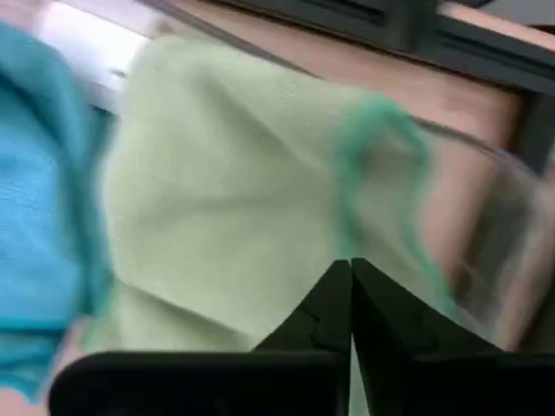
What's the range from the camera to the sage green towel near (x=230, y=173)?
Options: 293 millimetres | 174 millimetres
174 millimetres
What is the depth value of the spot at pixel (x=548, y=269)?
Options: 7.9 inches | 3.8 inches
7.9 inches
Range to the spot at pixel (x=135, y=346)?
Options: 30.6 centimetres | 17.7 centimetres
17.7 centimetres
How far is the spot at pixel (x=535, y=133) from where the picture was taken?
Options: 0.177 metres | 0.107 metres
0.177 metres
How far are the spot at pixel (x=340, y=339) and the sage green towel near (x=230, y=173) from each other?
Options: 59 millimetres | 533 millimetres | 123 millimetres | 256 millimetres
123 millimetres
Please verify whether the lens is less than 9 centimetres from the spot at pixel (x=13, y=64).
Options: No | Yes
No
